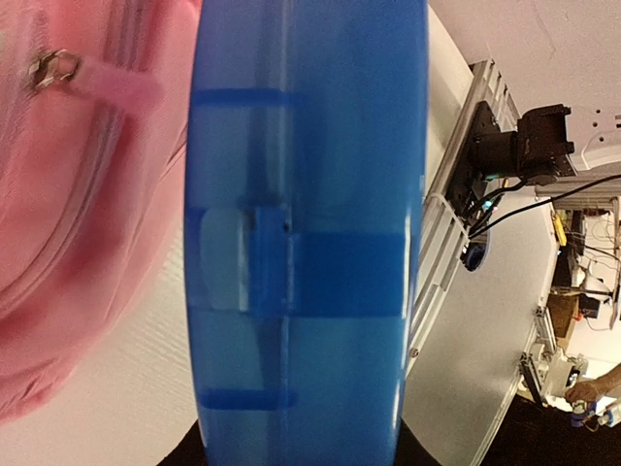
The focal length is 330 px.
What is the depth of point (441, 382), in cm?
39.7
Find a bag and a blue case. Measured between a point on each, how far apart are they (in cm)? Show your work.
Bag: pixel (95, 72), depth ≈ 17.8 cm
Blue case: pixel (305, 175), depth ≈ 5.2 cm
Offset in the image plane ≈ 17.2 cm
Depth offset = 17.8 - 5.2 = 12.6 cm
Distance = sqrt(offset in the image plane^2 + depth offset^2) = sqrt(17.2^2 + 12.6^2) = 21.3 cm
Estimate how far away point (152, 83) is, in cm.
20.2
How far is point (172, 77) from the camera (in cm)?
20.9
